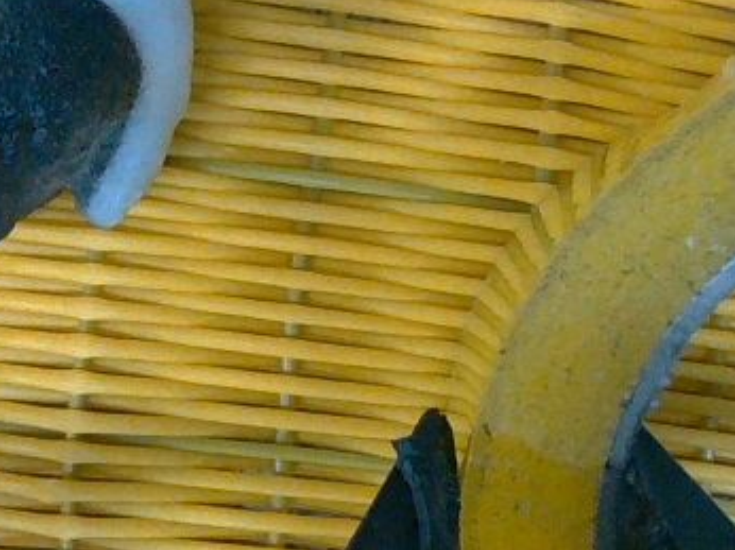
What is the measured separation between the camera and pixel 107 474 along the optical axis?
0.14 meters

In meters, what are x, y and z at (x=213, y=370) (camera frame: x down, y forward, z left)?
(0.015, 0.135, 0.024)

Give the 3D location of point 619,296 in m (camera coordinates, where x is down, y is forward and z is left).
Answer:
(0.002, 0.084, -0.025)

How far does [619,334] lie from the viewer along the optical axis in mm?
84

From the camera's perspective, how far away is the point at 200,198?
0.440 feet

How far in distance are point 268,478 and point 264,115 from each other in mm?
57

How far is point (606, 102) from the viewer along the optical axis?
0.13 metres

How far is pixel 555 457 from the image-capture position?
0.09m

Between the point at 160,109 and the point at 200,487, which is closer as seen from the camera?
the point at 160,109

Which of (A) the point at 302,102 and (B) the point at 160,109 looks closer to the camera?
(B) the point at 160,109

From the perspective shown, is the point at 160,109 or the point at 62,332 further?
the point at 62,332

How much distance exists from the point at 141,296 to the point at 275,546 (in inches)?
1.77

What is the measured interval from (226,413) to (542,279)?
68 mm

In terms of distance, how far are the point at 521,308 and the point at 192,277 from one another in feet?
0.21

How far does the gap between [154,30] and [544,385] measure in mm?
62

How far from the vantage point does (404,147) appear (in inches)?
5.26

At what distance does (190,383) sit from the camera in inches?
5.36

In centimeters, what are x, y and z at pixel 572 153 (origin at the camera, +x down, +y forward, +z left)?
(-1.9, 13.3, -3.3)

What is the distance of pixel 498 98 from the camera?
0.13m

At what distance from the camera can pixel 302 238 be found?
0.13 m

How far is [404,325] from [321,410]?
19 mm
